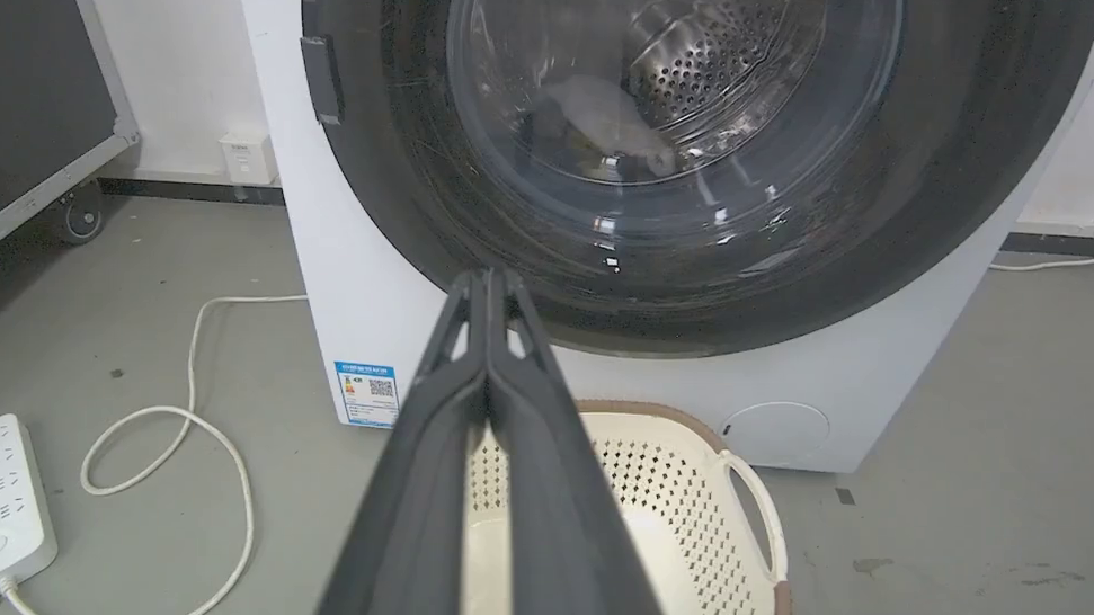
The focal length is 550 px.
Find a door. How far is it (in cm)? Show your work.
Position in the image: (995, 85)
Endpoints: (316, 108), (1064, 108)
Span in pixels = 1064 - 316 = 748 px
True span ≈ 48.6 cm
Depth = focal length × true span / span in pixels = 550 × 48.6 / 748 = 35.7 cm
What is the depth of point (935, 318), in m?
0.481
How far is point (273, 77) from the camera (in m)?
0.427
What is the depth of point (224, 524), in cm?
60.8
